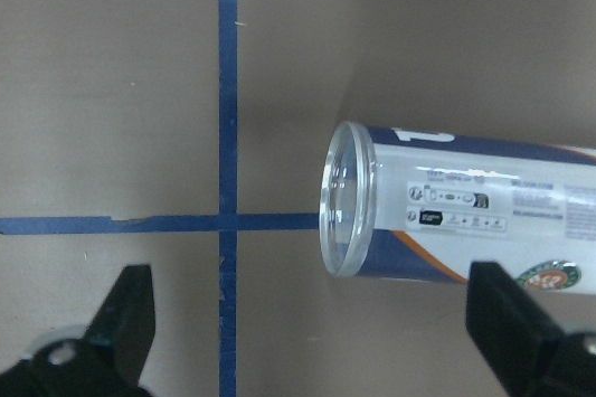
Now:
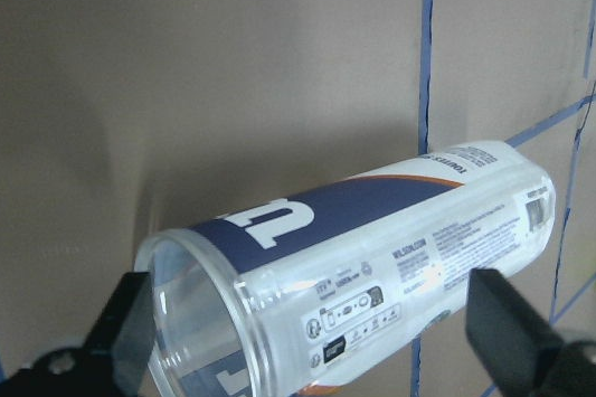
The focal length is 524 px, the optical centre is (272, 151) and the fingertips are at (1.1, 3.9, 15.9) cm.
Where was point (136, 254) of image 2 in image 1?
[331, 138]
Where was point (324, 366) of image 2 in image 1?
[419, 225]
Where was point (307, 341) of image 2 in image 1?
[408, 199]
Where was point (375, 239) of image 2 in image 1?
[497, 166]
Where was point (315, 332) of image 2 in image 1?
[416, 196]
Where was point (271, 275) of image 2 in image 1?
[395, 152]
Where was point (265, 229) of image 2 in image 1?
[408, 134]
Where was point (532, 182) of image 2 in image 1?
out of view
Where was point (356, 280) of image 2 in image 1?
[465, 182]
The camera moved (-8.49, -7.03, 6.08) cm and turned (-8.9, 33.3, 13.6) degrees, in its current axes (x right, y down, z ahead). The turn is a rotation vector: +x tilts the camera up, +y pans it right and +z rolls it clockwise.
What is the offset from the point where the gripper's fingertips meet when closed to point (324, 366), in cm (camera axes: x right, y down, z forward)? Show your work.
In image 1: (419, 225)
Lens distortion: small
Without the rotation = (419, 225) rotated by (8.9, -33.3, -13.6) degrees = (111, 142)
Disparity in y = 142 - 366 = -224 px
Pixels from centre = 142 - 151 = -9 px
Depth = (focal length * move down - pixels from centre * move ahead) / disparity = (524 * (-7.03) - (-9) * 6.08) / (-224) = (-3683.72 - (-54.72)) / (-224) = -3629 / (-224) = 16.2 cm
Right of the camera = (x - centre x) * depth / focal length = (324 - 272) * 16.2 / 524 = 1.6 cm
Down from the camera = (y - centre y) * depth / focal length = (366 - 151) * 16.2 / 524 = 6.6 cm
From the fingertips = (right, down, depth) - fingertips = (1.6, 6.6, 16.2) - (1.1, 3.9, 15.9) = (0.5, 2.7, 0.3) cm
If I closed now, would that point be between the fingertips? no
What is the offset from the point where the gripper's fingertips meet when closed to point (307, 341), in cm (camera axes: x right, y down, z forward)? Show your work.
In image 1: (408, 199)
Lens distortion: small
Without the rotation = (408, 199) rotated by (8.9, -33.3, -13.6) degrees = (94, 120)
Disparity in y = 120 - 341 = -221 px
Pixels from centre = 120 - 151 = -31 px
Depth = (focal length * move down - pixels from centre * move ahead) / disparity = (524 * (-7.03) - (-31) * 6.08) / (-221) = (-3683.72 - (-188.48)) / (-221) = -3495.24 / (-221) = 15.8 cm
Right of the camera = (x - centre x) * depth / focal length = (307 - 272) * 15.8 / 524 = 1.1 cm
Down from the camera = (y - centre y) * depth / focal length = (341 - 151) * 15.8 / 524 = 5.7 cm
From the fingertips = (right, down, depth) - fingertips = (1.1, 5.7, 15.8) - (1.1, 3.9, 15.9) = (0.0, 1.8, -0.1) cm
If I closed now, would that point be between the fingertips? no
